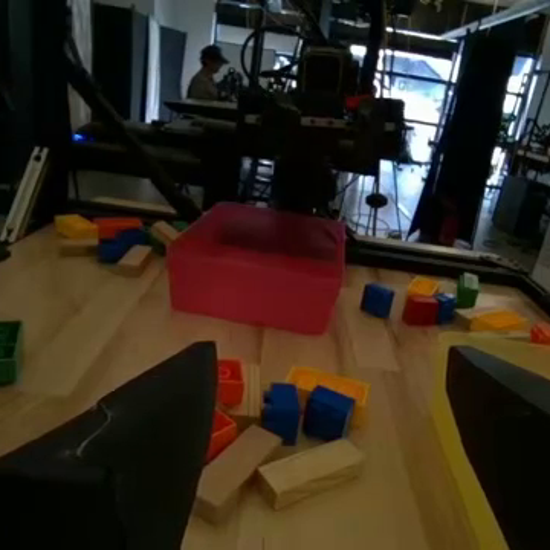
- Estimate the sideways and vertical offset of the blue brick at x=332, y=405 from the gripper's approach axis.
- Right: 1.8cm, down: 15.3cm
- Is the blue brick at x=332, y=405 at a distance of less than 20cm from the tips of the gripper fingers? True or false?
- False
